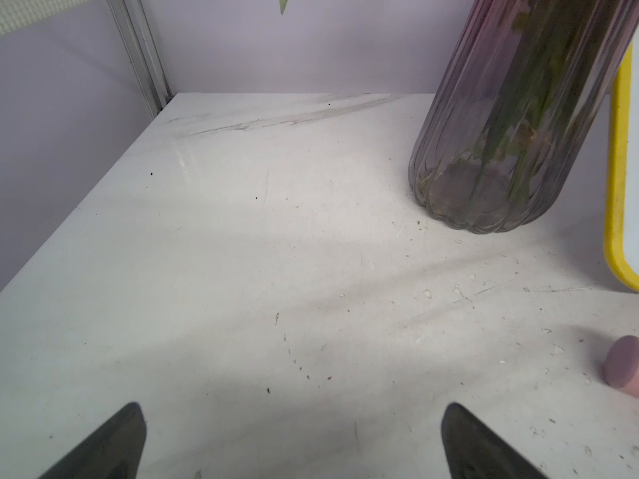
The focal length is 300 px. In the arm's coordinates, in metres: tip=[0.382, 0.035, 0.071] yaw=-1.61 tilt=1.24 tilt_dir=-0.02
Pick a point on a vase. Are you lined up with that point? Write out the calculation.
Vase: at (497, 176)
Going straight down, the gripper lands at: (306, 464)
Offset right in the picture ~ 0.133 m
Offset up in the picture ~ 0.140 m
Picture right, in the arm's axes = (cos(yaw), sin(yaw)) = (cos(-1.61), sin(-1.61)) = (-0.039, -0.999)
Picture up, in the arm's axes = (-sin(yaw), cos(yaw)) = (0.999, -0.039)
Move = offset right * picture right + offset up * picture up = 0.133 * (-0.039, -0.999) + 0.140 * (0.999, -0.039) = (0.135, -0.138) m
Target = tip + move = (0.382, 0.035) + (0.135, -0.138) = (0.517, -0.103) m
Distance to move = sqrt(0.135**2 + (-0.138)**2) = 0.193 m
Lined up (within 0.02 m)? 0.193 >= 0.02, so no
